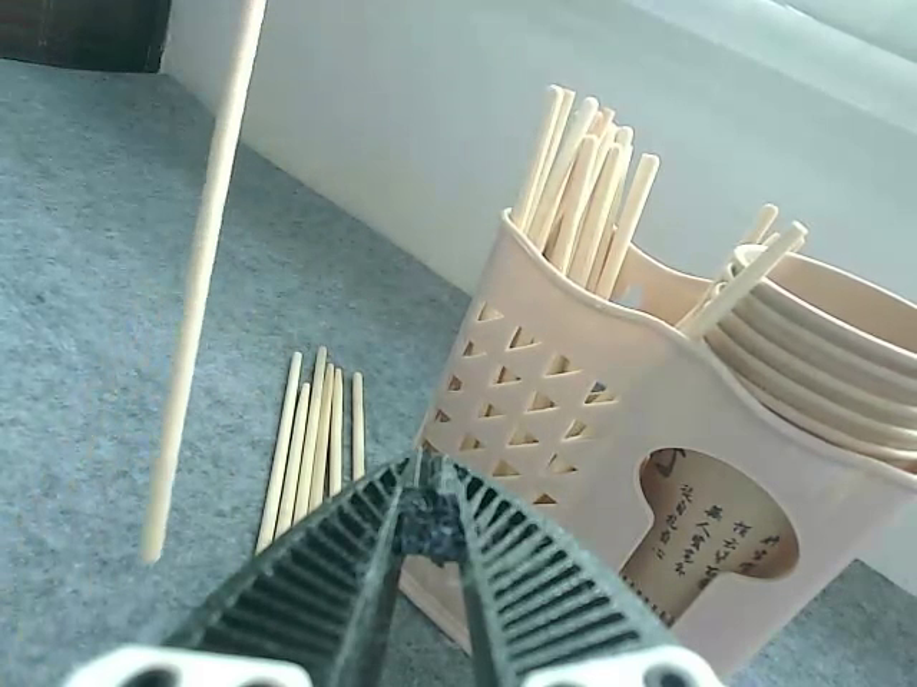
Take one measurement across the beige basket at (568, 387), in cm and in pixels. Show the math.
Physical size ≈ 13.5 cm
Opposite edges: (478, 292), (835, 574)
Apparent size = √((835 − 478)² + (574 − 292)²) = 455 px
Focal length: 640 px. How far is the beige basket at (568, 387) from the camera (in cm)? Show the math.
Distance from the camera = focal length × physical size / apparent size = 640 × 13.5 / 455 = 19.0 cm
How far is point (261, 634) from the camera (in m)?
0.080
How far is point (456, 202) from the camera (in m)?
0.537
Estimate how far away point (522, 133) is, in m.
0.494
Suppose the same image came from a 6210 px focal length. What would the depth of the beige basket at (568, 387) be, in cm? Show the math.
Distance from the camera = focal length × physical size / apparent size = 6210 × 13.5 / 455 = 184.3 cm
